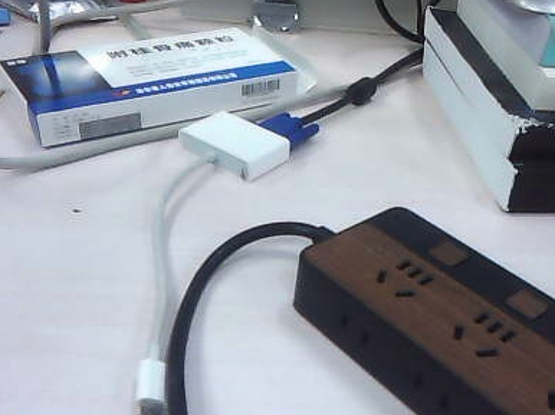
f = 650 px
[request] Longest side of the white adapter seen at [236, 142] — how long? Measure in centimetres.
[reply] 6.3 centimeters.
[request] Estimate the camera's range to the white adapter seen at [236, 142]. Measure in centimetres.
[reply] 40.5 centimeters.
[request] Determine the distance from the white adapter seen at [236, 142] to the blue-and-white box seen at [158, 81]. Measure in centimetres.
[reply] 8.9 centimeters.
